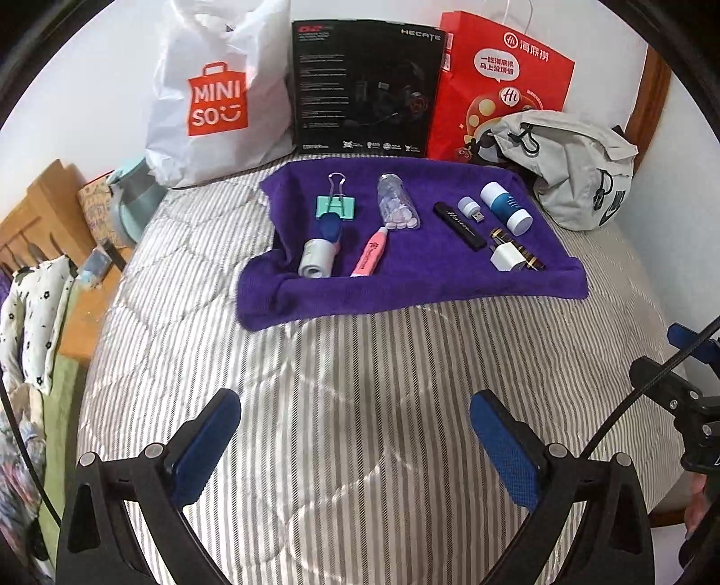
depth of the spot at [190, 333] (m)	0.227
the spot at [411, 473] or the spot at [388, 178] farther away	spot at [388, 178]
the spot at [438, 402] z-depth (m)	0.202
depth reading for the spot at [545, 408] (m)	0.195
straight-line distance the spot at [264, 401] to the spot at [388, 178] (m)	0.277
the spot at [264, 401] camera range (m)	0.199
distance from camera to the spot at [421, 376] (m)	0.214
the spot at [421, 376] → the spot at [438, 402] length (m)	0.025
